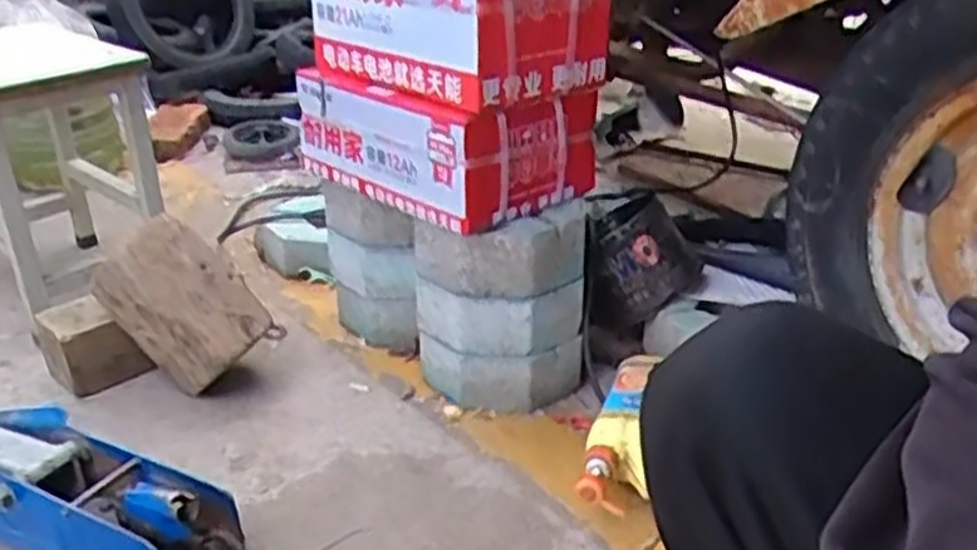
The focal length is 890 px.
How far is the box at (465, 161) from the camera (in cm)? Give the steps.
Endpoints: (299, 143), (594, 168)
Actual size ≈ 37.2 cm
Apparent size = √((594 - 299)² + (168 - 143)²) = 296 px
Depth = focal length × actual size / apparent size = 890 × 37.2 / 296 = 111.9 cm
